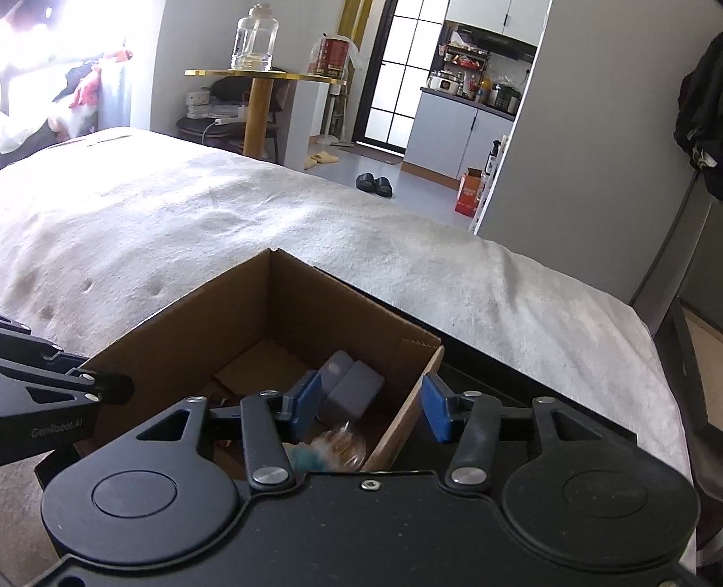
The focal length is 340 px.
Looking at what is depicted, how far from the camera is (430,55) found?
245.0 centimetres

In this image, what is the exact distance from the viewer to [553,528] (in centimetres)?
3.8

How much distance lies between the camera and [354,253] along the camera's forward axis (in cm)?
49.1

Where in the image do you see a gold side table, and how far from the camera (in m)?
(257,90), 0.896 m

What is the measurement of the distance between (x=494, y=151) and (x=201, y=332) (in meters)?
1.75

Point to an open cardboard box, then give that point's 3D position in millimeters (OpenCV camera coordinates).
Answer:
(189, 325), at (-118, 19, 196)

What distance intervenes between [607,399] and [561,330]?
0.440 feet

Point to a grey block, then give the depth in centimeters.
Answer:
(349, 381), 22.5 centimeters

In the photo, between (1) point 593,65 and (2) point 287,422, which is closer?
(2) point 287,422

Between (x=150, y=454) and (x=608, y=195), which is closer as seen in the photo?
(x=150, y=454)

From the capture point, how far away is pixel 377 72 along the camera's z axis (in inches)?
105.64

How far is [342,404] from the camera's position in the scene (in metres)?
0.21

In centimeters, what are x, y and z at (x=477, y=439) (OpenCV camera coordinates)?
(2.4, 3.3, 6.9)

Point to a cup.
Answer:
(329, 447)

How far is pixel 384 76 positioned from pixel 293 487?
3.39 m

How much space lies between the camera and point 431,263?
52.8cm

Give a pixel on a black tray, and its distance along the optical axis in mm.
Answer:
[519, 374], 292 mm

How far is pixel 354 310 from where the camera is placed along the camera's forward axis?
0.23 meters

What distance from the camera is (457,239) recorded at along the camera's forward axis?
0.62 metres

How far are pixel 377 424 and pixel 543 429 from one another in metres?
0.19

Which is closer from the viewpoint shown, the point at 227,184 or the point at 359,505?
the point at 359,505

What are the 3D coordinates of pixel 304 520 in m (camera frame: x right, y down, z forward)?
(-0.011, 0.036, 0.045)
